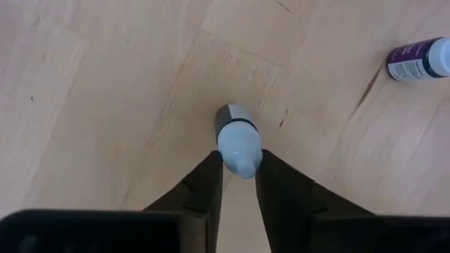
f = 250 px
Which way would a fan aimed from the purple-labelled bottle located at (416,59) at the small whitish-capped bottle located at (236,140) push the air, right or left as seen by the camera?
left
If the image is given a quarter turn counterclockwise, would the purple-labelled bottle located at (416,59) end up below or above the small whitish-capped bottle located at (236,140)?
above
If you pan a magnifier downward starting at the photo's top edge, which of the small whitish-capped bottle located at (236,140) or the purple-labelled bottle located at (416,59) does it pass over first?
the purple-labelled bottle
